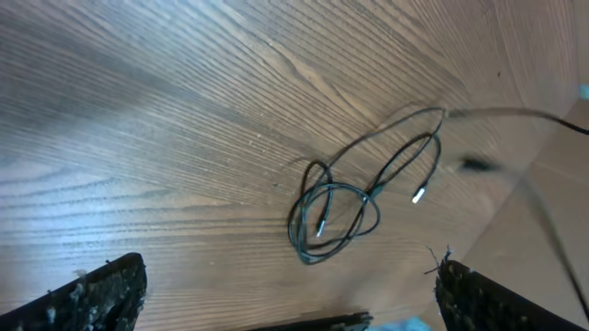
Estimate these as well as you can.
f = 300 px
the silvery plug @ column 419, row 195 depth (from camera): 22.1 in
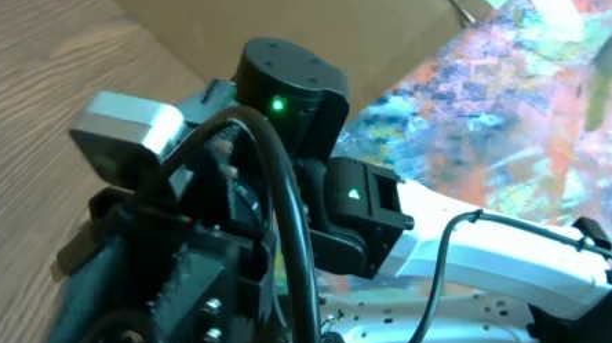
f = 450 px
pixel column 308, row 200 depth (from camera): 11.2 in
